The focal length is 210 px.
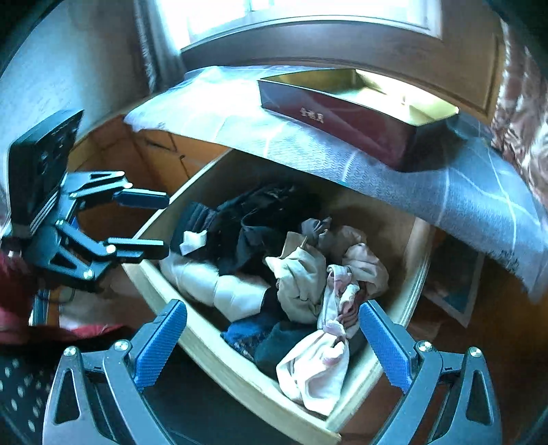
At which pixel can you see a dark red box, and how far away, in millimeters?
[342, 116], 214 millimeters

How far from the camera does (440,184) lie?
0.17 meters

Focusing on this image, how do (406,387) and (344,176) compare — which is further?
(344,176)

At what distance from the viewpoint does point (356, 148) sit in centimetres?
22.6

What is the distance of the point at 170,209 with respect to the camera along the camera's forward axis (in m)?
0.31

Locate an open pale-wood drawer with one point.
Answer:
[212, 345]

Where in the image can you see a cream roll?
(219, 284)

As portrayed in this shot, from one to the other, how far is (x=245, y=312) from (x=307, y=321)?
0.247 feet

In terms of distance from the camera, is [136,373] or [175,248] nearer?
[136,373]

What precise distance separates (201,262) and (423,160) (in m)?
0.32

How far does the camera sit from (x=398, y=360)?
0.06 m

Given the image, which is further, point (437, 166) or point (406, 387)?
point (437, 166)

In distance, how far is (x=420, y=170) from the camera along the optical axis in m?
0.19

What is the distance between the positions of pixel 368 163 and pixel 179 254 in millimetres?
281

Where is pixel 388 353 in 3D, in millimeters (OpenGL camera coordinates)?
(50, -52, -72)

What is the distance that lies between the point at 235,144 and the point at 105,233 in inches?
50.32

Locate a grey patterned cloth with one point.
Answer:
[393,174]

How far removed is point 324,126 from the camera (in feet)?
0.81

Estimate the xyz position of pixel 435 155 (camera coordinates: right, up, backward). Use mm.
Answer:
(213, 104, -205)

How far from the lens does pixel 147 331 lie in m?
0.07

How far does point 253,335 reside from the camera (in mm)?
222
